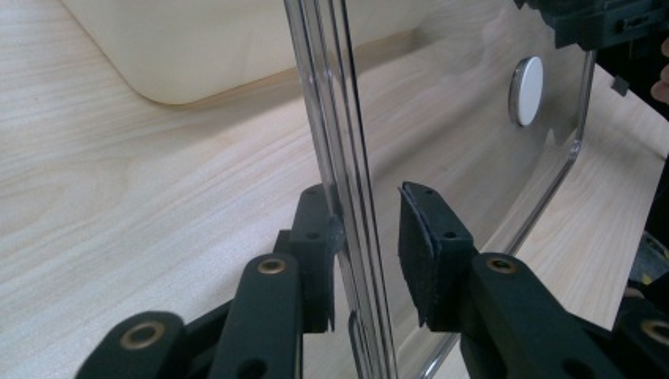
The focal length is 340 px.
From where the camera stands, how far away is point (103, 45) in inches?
7.49

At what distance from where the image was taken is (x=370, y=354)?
96 millimetres

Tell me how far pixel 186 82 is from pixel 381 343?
0.163m

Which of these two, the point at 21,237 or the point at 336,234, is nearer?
the point at 336,234

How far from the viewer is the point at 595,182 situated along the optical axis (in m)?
0.308

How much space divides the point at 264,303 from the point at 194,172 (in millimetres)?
139

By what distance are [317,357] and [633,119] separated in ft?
1.577

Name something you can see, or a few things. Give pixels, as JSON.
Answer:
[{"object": "lid", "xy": [474, 158]}]

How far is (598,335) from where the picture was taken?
6.0 centimetres

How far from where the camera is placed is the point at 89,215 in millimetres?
153

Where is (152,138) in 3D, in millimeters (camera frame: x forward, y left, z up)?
(183, 97, 27)

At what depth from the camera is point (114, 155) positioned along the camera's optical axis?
171mm

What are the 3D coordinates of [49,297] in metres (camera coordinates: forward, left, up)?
(0.133, 0.111, -0.043)

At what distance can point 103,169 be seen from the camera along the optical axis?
16.6 centimetres

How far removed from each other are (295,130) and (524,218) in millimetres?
177

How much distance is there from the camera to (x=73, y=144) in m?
0.167

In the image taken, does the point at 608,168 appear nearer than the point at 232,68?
No

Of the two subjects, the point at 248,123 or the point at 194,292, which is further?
the point at 248,123
